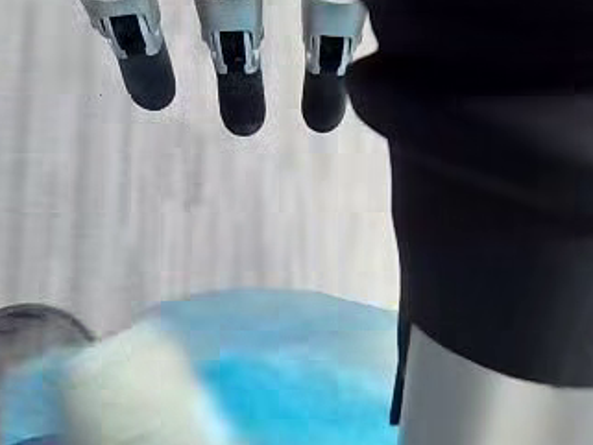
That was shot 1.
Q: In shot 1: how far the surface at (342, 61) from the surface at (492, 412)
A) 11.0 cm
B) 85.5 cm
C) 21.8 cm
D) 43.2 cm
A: A)
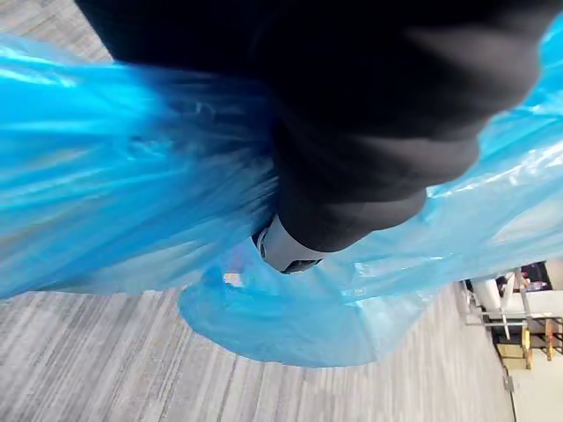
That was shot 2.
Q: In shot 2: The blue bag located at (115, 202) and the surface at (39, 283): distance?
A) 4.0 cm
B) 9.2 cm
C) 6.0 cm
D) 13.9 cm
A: C)
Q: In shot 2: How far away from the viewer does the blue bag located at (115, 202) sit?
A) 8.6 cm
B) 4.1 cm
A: A)
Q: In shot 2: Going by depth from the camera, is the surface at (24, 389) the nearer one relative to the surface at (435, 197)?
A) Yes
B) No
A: B)
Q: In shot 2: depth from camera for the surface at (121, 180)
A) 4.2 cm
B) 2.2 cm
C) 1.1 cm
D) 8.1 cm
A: D)
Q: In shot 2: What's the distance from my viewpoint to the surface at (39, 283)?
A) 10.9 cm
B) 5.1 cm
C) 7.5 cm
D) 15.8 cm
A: A)
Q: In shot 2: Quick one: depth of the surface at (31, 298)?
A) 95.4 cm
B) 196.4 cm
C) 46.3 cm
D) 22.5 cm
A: C)
